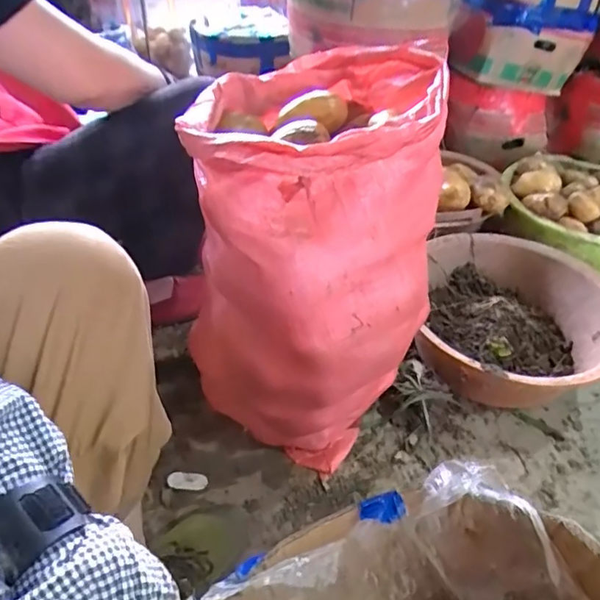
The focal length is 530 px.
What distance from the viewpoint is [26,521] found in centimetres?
25.9

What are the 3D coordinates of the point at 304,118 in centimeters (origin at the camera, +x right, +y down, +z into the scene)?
(0.5, -21.1, 61.8)

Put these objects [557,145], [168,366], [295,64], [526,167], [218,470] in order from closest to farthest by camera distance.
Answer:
[295,64] < [218,470] < [168,366] < [526,167] < [557,145]

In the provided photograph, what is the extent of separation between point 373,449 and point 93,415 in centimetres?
51.1

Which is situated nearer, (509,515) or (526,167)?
(509,515)

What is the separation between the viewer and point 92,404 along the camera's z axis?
0.382 meters

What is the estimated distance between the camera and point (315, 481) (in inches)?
29.36

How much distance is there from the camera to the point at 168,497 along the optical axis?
2.376ft

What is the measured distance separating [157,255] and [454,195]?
0.604 metres

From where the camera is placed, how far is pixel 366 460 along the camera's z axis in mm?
786

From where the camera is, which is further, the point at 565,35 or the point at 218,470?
the point at 565,35

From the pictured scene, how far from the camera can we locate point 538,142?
1.467 metres

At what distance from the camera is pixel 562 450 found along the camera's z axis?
81.7 centimetres

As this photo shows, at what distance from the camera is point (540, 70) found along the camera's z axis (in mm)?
1351

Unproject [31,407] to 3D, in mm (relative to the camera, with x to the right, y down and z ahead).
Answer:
(-152, 61, 301)

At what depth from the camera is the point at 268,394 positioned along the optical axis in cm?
64.2

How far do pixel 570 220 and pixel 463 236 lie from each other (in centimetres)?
21.8

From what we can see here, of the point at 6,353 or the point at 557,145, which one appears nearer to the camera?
the point at 6,353

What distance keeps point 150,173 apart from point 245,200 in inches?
10.70

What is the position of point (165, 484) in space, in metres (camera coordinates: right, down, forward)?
(-0.187, 0.257, 0.739)

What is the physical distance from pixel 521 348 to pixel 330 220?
0.478 meters

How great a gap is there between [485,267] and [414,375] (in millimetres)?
316

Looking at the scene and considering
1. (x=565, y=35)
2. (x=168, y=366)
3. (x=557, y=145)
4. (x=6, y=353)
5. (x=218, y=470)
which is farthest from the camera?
(x=557, y=145)
